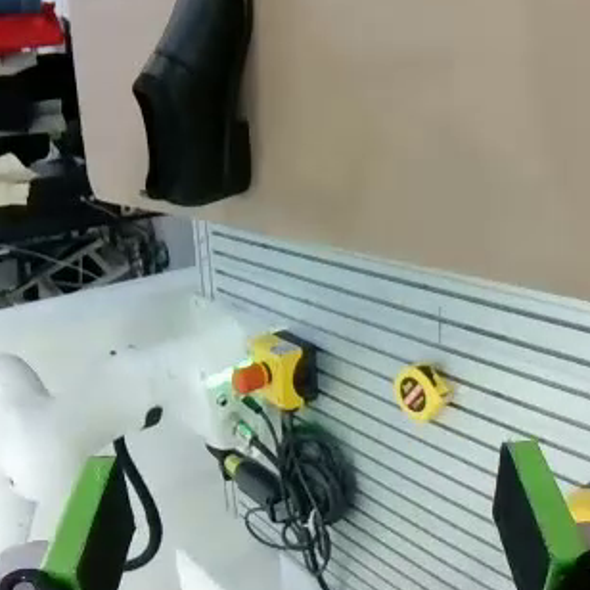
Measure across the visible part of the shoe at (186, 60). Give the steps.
Real span ≈ 8.9 cm
Endpoints: (148, 60), (244, 61)
Span in pixels = √((244 − 148)² + (61 − 60)²) = 96 px
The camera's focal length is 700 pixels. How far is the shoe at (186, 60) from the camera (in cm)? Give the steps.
Distance from the camera = focal length × real span ÷ span in pixels = 700 × 8.9 ÷ 96 = 64.9 cm
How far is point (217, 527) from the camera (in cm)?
132.7
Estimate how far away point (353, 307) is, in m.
0.813
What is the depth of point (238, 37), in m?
0.612
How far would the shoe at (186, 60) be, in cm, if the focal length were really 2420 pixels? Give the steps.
Distance from the camera = focal length × real span ÷ span in pixels = 2420 × 8.9 ÷ 96 = 224.4 cm
